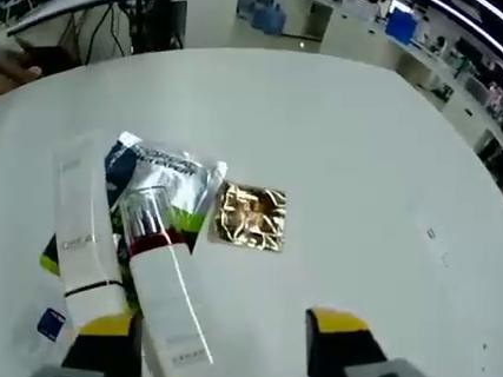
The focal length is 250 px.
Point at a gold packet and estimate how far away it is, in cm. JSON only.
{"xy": [247, 219], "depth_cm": 21.1}
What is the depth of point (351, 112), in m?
0.357
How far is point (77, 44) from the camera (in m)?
1.302
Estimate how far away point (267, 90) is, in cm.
35.0
